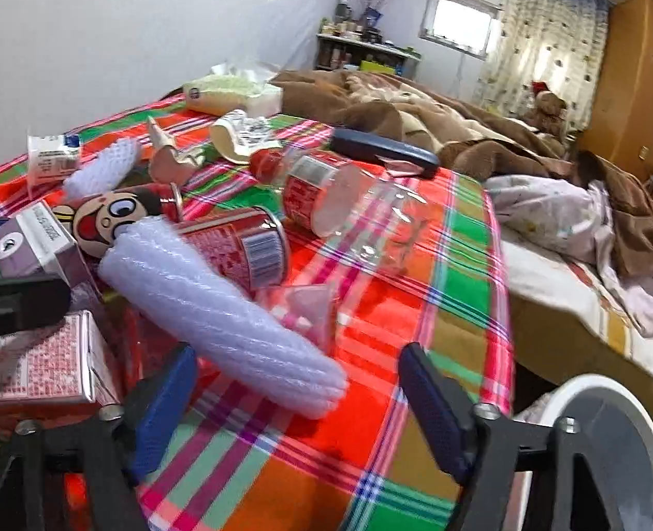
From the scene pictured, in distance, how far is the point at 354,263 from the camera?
242 millimetres

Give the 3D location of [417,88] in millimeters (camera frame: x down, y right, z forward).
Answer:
(-930, 506, 1463)

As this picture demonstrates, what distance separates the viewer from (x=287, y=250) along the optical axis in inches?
6.96

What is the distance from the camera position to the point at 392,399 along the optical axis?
0.163 m

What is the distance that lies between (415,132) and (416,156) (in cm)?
30.4

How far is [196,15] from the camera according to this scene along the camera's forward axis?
1031mm

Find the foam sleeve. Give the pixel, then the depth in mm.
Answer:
[218, 316], 114 mm

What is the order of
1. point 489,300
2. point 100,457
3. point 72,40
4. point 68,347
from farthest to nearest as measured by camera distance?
point 72,40 → point 489,300 → point 68,347 → point 100,457

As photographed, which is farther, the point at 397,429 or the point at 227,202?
the point at 227,202

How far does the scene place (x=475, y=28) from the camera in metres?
1.851

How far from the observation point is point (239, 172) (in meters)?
0.312

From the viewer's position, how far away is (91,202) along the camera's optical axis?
142mm

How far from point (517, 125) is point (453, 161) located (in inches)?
42.38

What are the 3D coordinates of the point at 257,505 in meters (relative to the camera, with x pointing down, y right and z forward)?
(0.104, -0.027, 0.106)

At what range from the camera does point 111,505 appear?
37 mm

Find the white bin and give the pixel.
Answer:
(612, 482)

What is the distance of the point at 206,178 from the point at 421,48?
264.7 centimetres

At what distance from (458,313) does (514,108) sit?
2.607m
